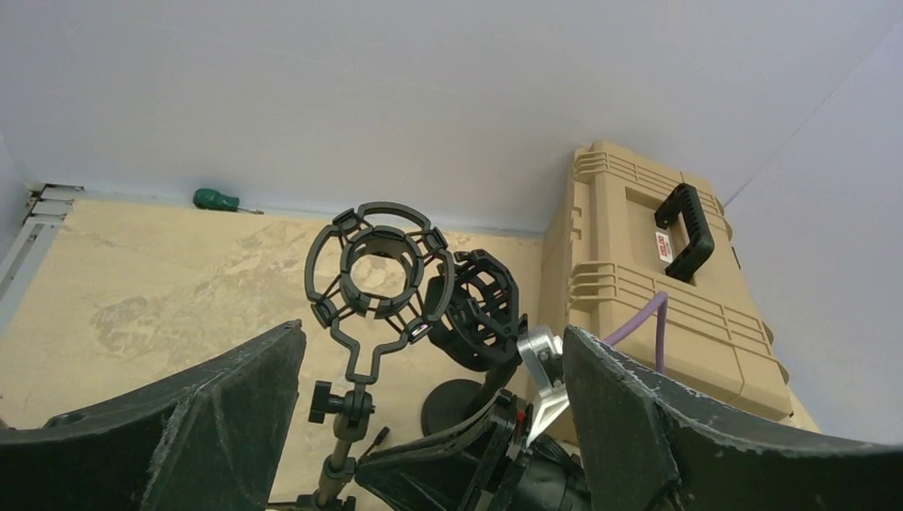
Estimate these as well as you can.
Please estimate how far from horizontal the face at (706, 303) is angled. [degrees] 1 deg
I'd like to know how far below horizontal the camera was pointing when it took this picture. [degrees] 42 deg
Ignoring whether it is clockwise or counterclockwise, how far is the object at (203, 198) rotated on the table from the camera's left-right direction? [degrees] 5 deg
